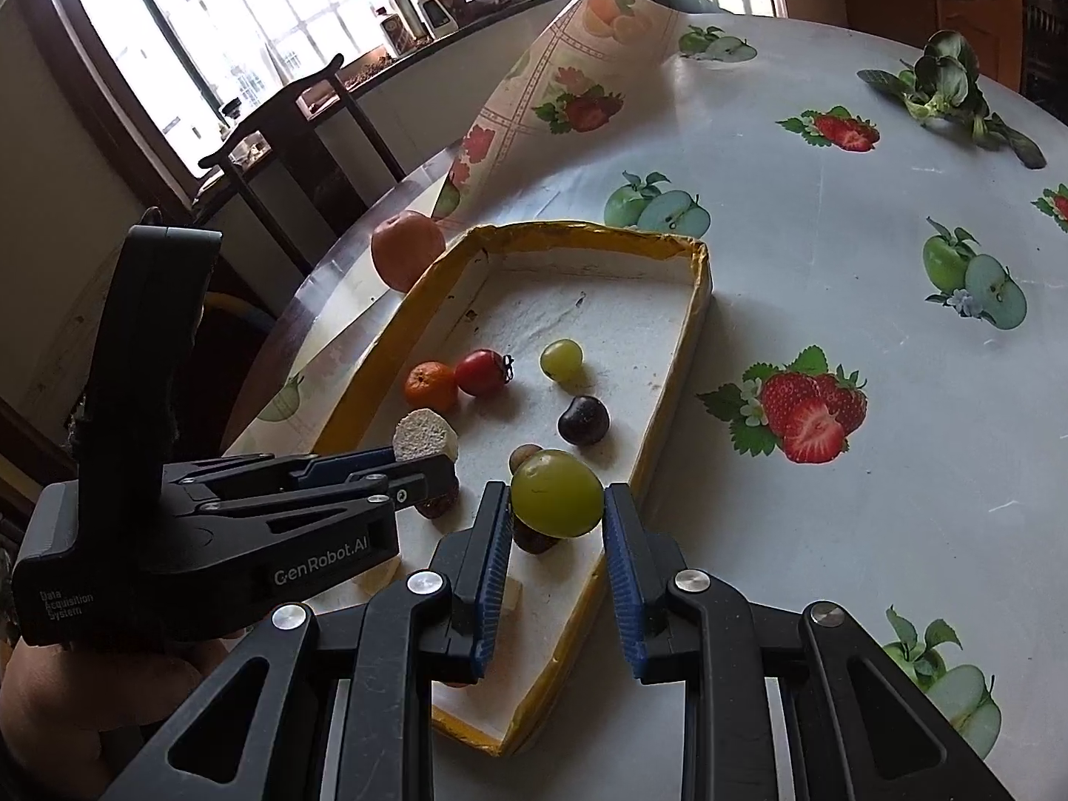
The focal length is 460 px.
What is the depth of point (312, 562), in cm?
9.5
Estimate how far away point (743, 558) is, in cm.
18.5
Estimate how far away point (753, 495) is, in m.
0.201
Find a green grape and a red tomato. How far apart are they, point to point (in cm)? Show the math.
Green grape: pixel (556, 495), depth ≈ 12.0 cm
Red tomato: pixel (482, 371), depth ≈ 27.5 cm
Difference in the image plane ≈ 5.7 cm
Depth difference = 27.5 - 12.0 = 15.5 cm
Total distance = √(difference in the image plane² + depth difference²) = √(5.7² + 15.5²) = 16.5 cm
